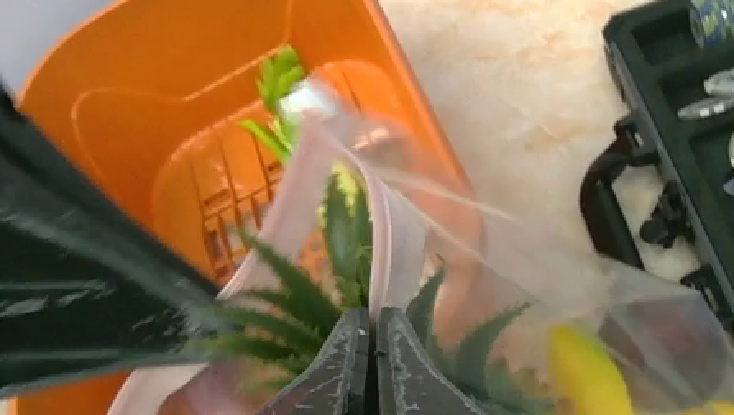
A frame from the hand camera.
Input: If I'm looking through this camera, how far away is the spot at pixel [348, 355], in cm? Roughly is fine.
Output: 11 centimeters
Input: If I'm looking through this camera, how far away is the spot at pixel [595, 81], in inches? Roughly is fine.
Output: 22 inches
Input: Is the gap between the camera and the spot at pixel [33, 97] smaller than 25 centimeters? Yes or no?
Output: no
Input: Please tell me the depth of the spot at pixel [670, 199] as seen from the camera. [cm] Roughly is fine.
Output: 42 centimeters
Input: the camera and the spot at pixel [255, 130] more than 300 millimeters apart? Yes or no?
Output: yes
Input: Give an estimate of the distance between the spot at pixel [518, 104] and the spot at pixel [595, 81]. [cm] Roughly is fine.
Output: 6 centimeters
